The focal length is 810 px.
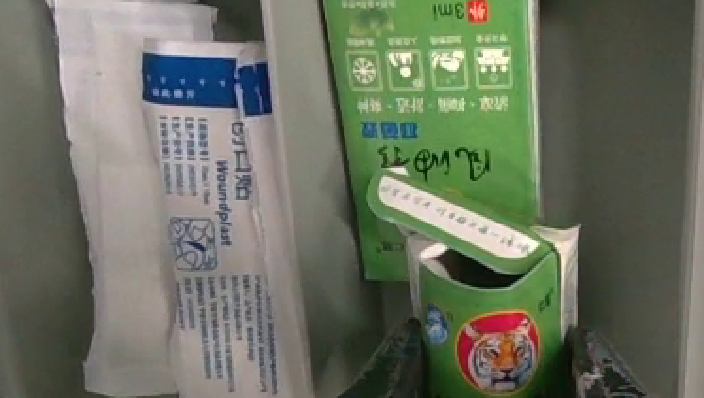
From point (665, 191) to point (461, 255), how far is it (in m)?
0.038

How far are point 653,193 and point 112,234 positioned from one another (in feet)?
0.358

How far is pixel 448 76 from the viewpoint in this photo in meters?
0.134

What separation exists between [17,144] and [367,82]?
0.251ft

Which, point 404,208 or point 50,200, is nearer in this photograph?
point 404,208

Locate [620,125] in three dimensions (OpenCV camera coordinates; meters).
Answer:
(0.047, -0.013, 0.138)

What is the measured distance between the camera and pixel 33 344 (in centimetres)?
18.5

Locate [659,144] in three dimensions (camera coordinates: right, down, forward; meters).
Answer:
(0.052, -0.009, 0.131)

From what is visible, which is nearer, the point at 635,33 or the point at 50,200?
the point at 635,33

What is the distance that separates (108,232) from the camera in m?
0.178

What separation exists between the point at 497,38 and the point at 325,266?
5.5cm

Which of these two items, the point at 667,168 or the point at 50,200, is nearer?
the point at 667,168

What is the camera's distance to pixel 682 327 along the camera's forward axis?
0.386 feet

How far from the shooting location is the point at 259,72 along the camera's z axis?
15.0 centimetres

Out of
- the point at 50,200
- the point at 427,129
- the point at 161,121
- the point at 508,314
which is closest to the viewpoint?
the point at 508,314

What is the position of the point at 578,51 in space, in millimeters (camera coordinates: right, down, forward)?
(40, -26, 141)

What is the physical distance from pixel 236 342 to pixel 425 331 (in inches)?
2.35

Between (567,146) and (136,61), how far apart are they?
3.30 inches

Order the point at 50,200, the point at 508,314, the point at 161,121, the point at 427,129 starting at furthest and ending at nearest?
the point at 50,200 > the point at 161,121 > the point at 427,129 > the point at 508,314

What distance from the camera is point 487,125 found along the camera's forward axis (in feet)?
0.437

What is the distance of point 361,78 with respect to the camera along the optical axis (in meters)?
0.141

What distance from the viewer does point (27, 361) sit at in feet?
0.607

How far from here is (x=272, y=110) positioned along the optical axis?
0.452ft
